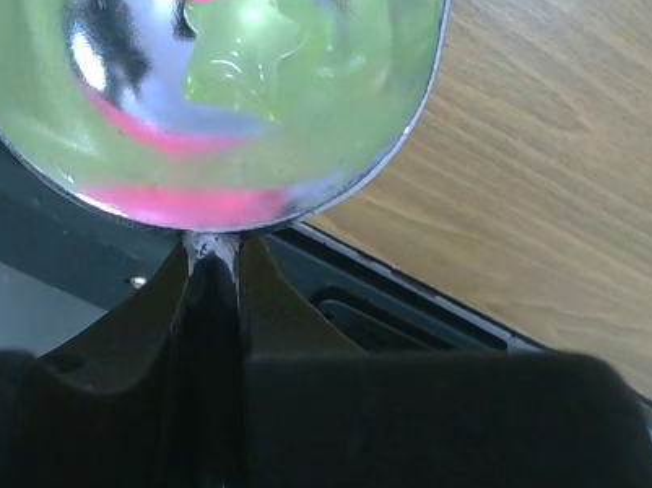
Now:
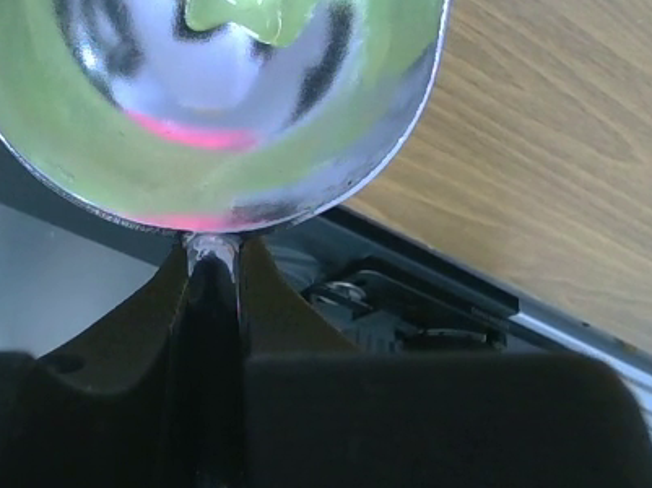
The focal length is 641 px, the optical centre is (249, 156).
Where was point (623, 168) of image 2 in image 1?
[574, 141]
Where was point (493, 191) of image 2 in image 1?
[444, 183]
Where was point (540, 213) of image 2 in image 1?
[500, 211]
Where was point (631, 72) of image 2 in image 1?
[553, 13]
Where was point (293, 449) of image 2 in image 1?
on the gripper
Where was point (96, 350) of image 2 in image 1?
on the gripper
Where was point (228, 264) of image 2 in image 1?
on the gripper
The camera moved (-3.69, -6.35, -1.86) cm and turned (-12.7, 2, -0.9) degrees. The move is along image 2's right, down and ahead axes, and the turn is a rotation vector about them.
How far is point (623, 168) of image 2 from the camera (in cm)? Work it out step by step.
Match in image 1: (574, 141)
Lens distortion: small
Corrected for the turn = (574, 141) rotated by (12.7, -2, 0.9) degrees = (557, 2)
Shift in y = 2 − 168 = -166 px
Pixels from centre = 2 − 156 = -154 px
Depth = (focal length × move down − pixels from centre × move ahead) / shift = (641 × (-6.35) − (-154) × (-1.86)) / (-166) = (-4070.35 − 286.44) / (-166) = -4356.79 / (-166) = 26.2 cm
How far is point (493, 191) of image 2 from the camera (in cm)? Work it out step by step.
Match in image 1: (444, 183)
Lens distortion: small
Corrected for the turn = (444, 183) rotated by (12.7, -2, 0.9) degrees = (423, 43)
Shift in y = 43 − 191 = -148 px
Pixels from centre = 43 − 156 = -113 px
Depth = (focal length × move down − pixels from centre × move ahead) / shift = (641 × (-6.35) − (-113) × (-1.86)) / (-148) = (-4070.35 − 210.18) / (-148) = -4280.53 / (-148) = 28.9 cm
